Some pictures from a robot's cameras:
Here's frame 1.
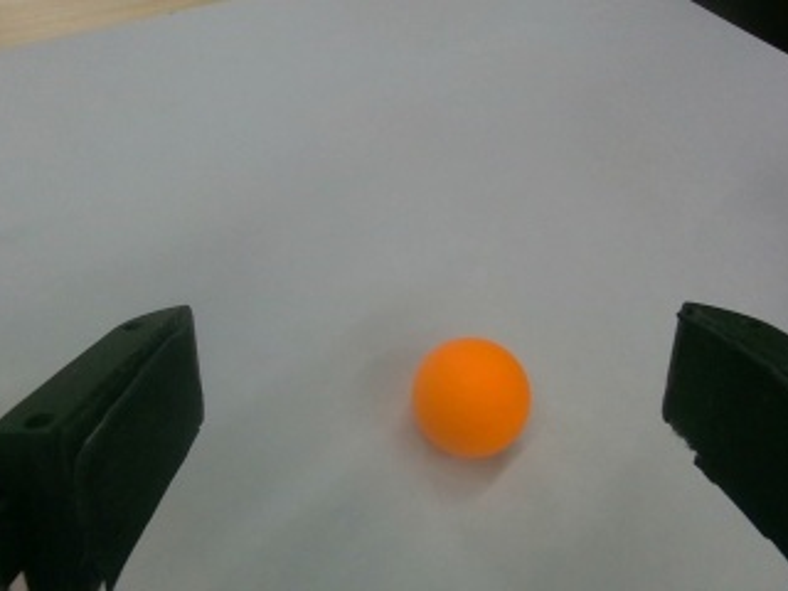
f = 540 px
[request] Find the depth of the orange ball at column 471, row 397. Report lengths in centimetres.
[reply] Around 16.7 centimeters
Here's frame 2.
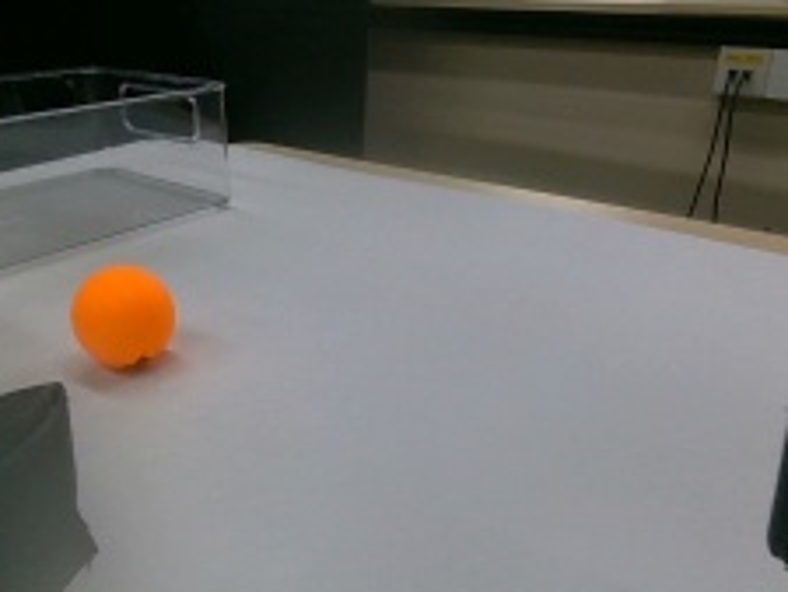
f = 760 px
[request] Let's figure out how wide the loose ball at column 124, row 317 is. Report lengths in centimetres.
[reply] Around 3.9 centimeters
